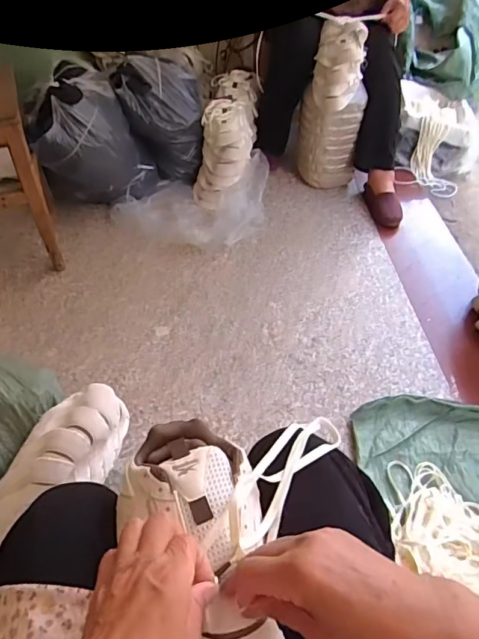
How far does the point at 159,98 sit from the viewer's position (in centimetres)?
140.0

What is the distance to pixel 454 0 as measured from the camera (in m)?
2.04

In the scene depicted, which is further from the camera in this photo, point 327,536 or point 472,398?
point 472,398

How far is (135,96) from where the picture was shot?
4.518ft

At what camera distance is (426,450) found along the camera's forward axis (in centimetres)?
93.0

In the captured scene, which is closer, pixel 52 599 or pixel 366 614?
pixel 366 614

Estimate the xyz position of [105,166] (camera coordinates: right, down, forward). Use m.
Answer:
(-0.368, -0.419, 1.299)

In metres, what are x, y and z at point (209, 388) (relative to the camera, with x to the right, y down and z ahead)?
(-0.064, 0.148, 1.014)

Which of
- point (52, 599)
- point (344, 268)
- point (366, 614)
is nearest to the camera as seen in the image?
point (366, 614)

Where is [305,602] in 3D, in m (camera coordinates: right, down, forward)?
(0.040, 0.171, 0.288)

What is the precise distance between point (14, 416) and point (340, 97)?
3.860 ft

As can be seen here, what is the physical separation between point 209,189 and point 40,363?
742 millimetres

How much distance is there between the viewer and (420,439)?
953mm

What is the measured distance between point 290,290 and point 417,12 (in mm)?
1628

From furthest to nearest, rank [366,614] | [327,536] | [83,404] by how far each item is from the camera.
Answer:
[83,404] > [327,536] > [366,614]

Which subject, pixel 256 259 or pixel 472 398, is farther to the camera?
pixel 256 259

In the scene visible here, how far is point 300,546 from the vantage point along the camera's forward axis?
1.002ft

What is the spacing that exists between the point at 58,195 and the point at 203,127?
0.51 meters

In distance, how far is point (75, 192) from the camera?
1.48 m

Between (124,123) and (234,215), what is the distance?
41.9cm

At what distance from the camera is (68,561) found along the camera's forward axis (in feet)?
1.45

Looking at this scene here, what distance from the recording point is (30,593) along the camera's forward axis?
0.37m

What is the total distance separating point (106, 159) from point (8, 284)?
1.375 feet
